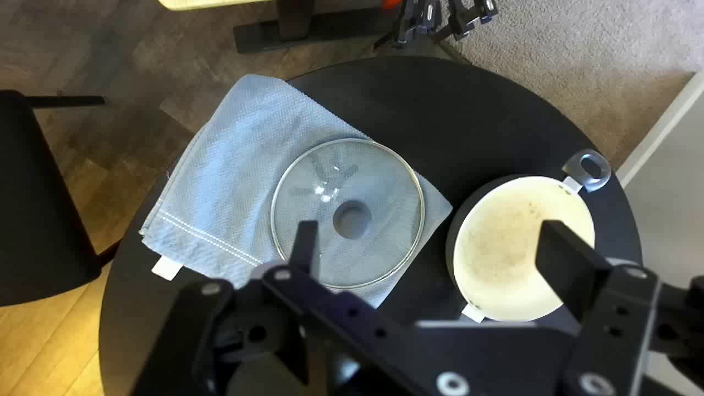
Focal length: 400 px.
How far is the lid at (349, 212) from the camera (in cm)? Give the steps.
True span ≈ 26.3 cm
Edges: (286, 171), (412, 252)
Apparent span = √((412 − 286)² + (252 − 171)²) = 150 px
Distance = focal length × true span ÷ apparent span = 400 × 26.3 ÷ 150 = 70.1 cm
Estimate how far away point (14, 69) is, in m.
1.282
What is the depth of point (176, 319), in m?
0.097
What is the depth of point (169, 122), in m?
1.372
